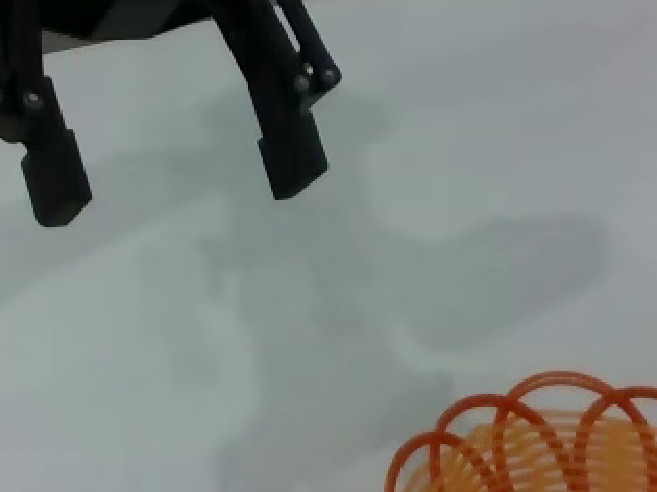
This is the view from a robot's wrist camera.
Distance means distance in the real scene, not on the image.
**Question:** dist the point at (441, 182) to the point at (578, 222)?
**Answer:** 6.8 cm.

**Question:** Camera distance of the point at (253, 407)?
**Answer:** 47.1 cm.

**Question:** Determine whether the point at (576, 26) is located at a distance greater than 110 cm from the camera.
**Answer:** No.

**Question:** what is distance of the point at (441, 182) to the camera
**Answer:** 59.4 cm.

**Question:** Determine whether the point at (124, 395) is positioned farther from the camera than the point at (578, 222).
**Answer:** No.

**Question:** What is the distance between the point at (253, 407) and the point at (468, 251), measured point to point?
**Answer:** 13.0 cm.

